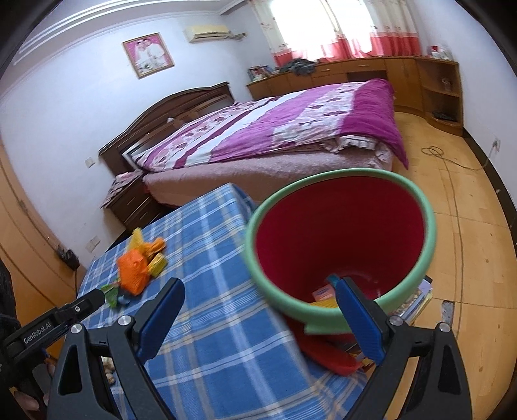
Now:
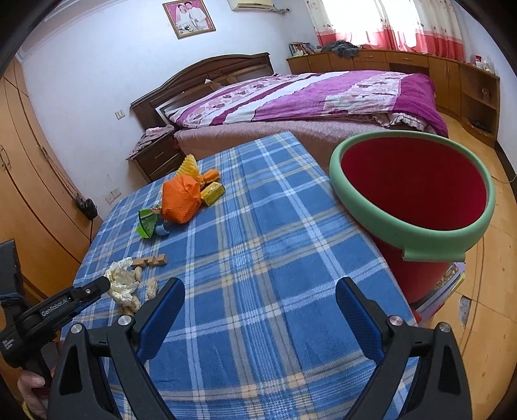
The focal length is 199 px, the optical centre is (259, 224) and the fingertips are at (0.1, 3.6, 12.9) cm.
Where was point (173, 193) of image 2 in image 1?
[125, 269]
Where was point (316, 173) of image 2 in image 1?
[240, 239]
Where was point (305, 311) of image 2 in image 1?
[218, 376]
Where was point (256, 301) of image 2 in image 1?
[185, 365]
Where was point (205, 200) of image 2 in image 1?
[151, 273]
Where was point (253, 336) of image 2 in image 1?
[185, 391]
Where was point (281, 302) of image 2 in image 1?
[202, 368]
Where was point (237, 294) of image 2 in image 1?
[173, 359]
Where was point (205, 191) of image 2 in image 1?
[151, 264]
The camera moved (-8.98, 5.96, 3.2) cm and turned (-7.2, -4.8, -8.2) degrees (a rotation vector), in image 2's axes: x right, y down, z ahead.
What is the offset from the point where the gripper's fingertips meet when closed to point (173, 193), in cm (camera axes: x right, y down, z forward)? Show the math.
In image 1: (125, 269)
Lens distortion: too large to triangulate
Depth: about 29.2 cm
Right of the camera: about -13.7 cm
Down from the camera: about -5.0 cm
Offset = (right, down, depth) - fingertips = (-13.7, -5.0, 29.2) - (0.1, 3.6, 12.9) = (-13.8, -8.6, 16.3) cm
If I closed now, would that point be between the fingertips? no
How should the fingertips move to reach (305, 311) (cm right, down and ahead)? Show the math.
In image 1: (218, 376)
Lens distortion: too large to triangulate
Depth: about 15.4 cm
Right of the camera: about 3.9 cm
Down from the camera: about 7.4 cm
Offset = (right, down, depth) - fingertips = (3.9, 7.4, 15.4) - (0.1, 3.6, 12.9) = (3.8, 3.8, 2.5) cm
If I closed now, would that point be between the fingertips? no
